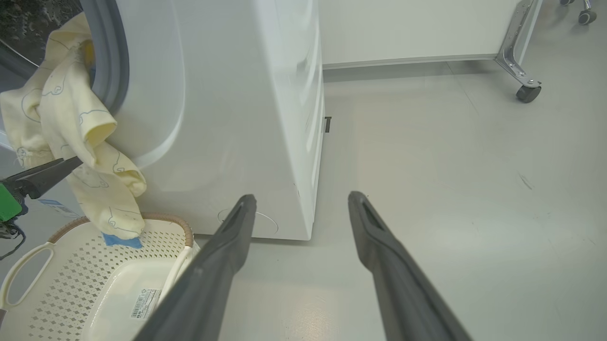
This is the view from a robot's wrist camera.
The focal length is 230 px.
<question>Identify whichever of the cream-yellow clothes @ <71, 142> and the surface at <504, 213> lies farther from the camera.</question>
<answer>surface at <504, 213></answer>
<question>Please compare the basket @ <71, 284> and the washing machine @ <237, 119> and say which is nearer to the camera.</question>
<answer>washing machine</answer>
<question>Guess how far the surface at <555, 38> is from the lens. (in centimetres) Leave out the unit.</question>
<answer>90</answer>
